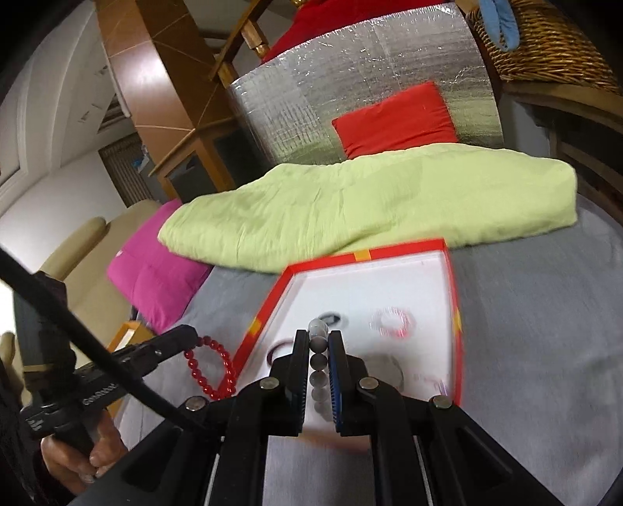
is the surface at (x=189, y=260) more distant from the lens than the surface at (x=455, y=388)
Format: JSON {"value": true}
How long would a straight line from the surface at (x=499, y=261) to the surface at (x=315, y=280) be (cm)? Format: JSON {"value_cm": 29}
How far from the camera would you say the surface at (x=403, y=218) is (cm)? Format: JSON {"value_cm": 35}
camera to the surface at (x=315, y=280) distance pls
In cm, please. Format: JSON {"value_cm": 40}
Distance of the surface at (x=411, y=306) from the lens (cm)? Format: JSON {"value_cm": 26}
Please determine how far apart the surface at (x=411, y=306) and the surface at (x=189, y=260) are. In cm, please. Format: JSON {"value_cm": 54}
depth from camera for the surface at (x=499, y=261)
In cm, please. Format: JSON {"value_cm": 25}
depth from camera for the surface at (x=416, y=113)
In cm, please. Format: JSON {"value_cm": 63}
